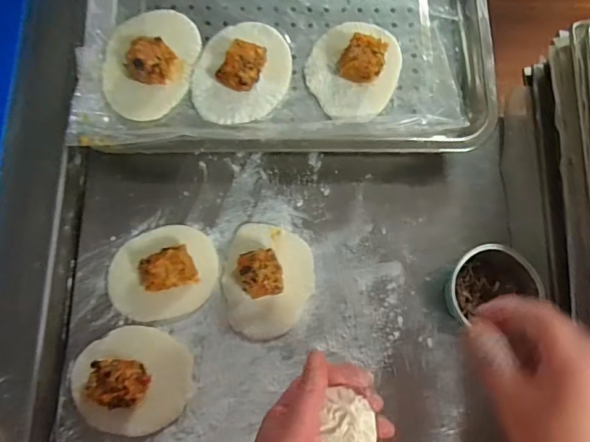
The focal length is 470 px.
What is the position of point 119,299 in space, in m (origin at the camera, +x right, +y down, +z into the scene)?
(-0.161, 0.072, 0.427)

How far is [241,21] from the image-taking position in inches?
18.54

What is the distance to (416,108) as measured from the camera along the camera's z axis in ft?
1.474

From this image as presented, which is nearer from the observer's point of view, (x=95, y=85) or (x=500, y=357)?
(x=500, y=357)

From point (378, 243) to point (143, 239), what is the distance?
8.92 inches

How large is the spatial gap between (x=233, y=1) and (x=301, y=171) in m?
0.188

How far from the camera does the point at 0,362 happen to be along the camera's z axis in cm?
37.6

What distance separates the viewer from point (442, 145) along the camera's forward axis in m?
0.434

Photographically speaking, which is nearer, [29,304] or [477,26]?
[29,304]

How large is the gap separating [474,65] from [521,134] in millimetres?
94

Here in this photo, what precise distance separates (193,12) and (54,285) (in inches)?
11.66

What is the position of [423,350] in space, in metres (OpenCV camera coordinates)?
(0.118, 0.119, 0.433)

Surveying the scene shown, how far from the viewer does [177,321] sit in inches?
16.88

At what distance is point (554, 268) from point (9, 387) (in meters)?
0.483

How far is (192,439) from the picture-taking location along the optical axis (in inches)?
16.00

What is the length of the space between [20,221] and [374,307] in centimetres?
32.4

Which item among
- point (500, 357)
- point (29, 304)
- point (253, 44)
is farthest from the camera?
point (253, 44)

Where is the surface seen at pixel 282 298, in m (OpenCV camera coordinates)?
(-0.012, 0.072, 0.437)

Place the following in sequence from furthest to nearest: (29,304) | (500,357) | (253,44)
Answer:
(253,44) > (29,304) > (500,357)

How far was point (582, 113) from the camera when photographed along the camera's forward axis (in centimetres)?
42.5

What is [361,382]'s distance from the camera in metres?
0.338

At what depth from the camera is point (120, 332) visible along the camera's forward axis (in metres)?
0.424

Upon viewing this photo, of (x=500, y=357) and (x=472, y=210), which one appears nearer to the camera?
(x=500, y=357)
